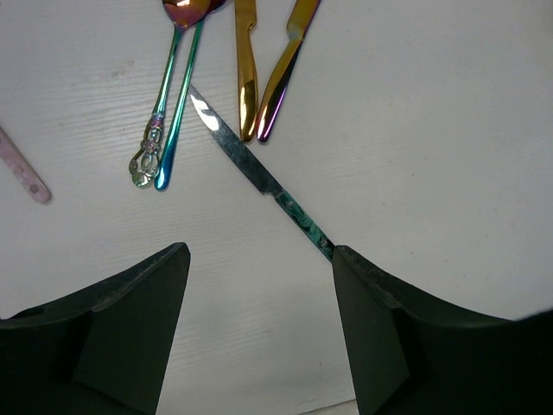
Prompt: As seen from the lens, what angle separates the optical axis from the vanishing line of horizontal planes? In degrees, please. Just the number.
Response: 82

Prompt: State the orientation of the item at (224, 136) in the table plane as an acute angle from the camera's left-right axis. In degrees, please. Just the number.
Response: 48

